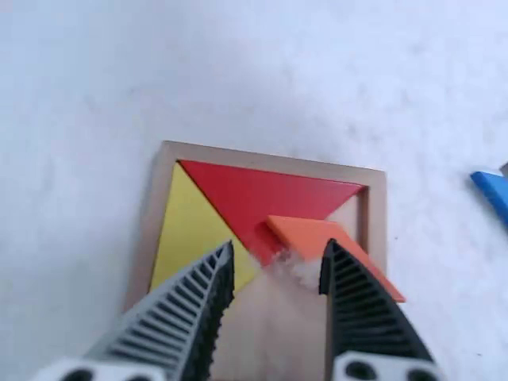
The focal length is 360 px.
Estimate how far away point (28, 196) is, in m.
0.176
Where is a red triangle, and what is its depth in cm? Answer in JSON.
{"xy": [244, 194], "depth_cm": 18.2}
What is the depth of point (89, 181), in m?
0.182
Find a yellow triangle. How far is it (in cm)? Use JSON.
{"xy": [194, 229], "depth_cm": 17.4}
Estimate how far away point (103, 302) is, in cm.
16.4
